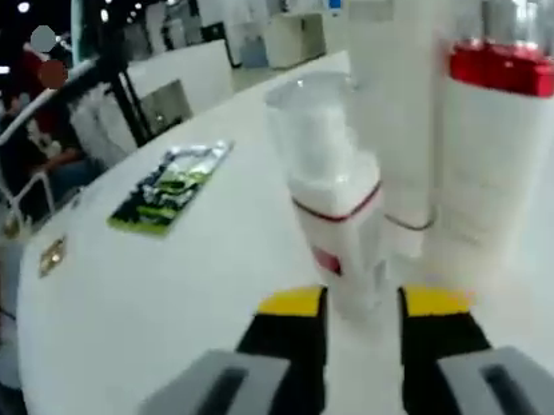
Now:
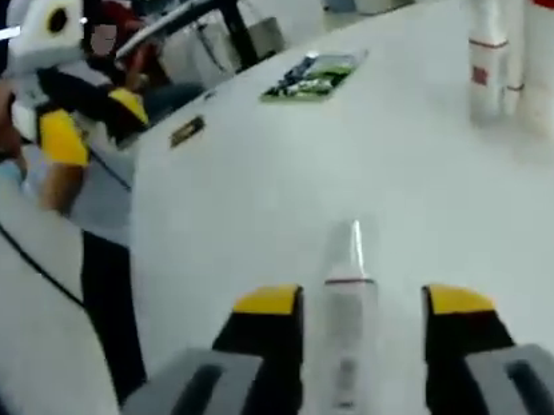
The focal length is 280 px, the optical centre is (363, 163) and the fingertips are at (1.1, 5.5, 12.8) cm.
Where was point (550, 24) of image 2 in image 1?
[499, 111]
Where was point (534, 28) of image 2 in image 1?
[454, 112]
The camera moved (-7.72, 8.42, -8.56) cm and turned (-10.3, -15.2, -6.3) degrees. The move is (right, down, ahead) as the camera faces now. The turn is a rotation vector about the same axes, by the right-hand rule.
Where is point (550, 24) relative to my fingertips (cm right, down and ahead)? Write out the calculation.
Same point in image 1: (499, 111)
Lens distortion: too large to triangulate
Estimated depth ≈ 15.2 cm
Right of the camera ≈ 13.7 cm
Down from the camera ≈ -10.2 cm
Offset = (right, down, depth) − fingertips = (13.7, -10.2, 15.2) − (1.1, 5.5, 12.8) = (12.6, -15.7, 2.4) cm
Between the fingers? no
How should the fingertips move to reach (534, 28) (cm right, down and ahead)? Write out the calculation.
Same point in image 1: (454, 112)
Lens distortion: too large to triangulate
Estimated depth ≈ 16.8 cm
Right of the camera ≈ 13.2 cm
Down from the camera ≈ -10.4 cm
Offset = (right, down, depth) − fingertips = (13.2, -10.4, 16.8) − (1.1, 5.5, 12.8) = (12.1, -15.9, 4.0) cm
Between the fingers? no
